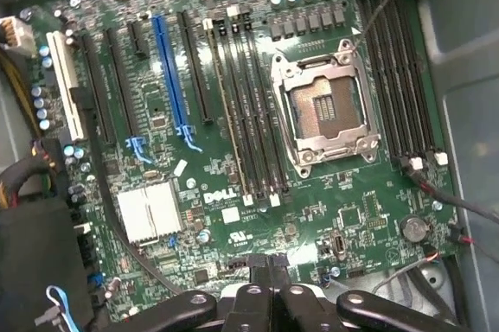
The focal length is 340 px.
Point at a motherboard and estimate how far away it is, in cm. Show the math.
Location: (265, 104)
Opposite edges: (66, 157), (430, 85)
Size in pixels = sqrt((430 - 66)^2 + (157 - 85)^2) = 371 px
Physical size ≈ 30.7 cm
Depth = focal length * physical size / size in pixels = 340 * 30.7 / 371 = 28.1 cm
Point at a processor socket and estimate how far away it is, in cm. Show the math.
Location: (321, 91)
Opposite edges: (313, 57), (336, 158)
Size in pixels = sqrt((336 - 313)^2 + (158 - 57)^2) = 104 px
Physical size ≈ 8.4 cm
Depth = focal length * physical size / size in pixels = 340 * 8.4 / 104 = 27.5 cm
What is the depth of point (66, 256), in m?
0.24
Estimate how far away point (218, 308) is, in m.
0.10
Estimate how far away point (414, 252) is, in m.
0.29
